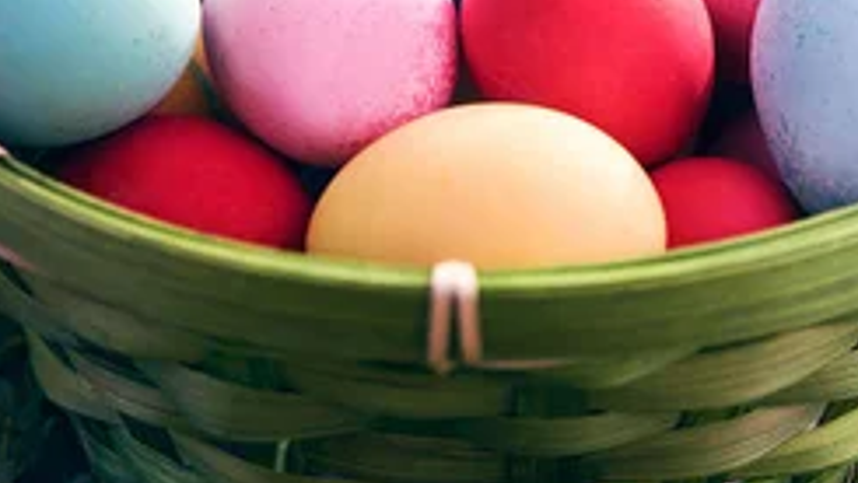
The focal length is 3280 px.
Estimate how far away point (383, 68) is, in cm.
59.3
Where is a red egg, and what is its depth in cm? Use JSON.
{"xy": [593, 29], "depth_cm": 59.2}
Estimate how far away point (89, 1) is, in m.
0.577
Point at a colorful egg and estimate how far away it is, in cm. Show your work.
Location: (492, 194)
Opposite edges: (316, 204), (653, 190)
Size in the image = sqrt((653 - 316)^2 + (204 - 190)^2) = 337 px
Actual size ≈ 5.8 cm
Distance from the camera = focal length * actual size / size in the image = 3280 * 5.8 / 337 = 56.5 cm
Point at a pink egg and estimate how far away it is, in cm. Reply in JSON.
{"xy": [327, 33], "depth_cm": 59.0}
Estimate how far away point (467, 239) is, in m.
0.555
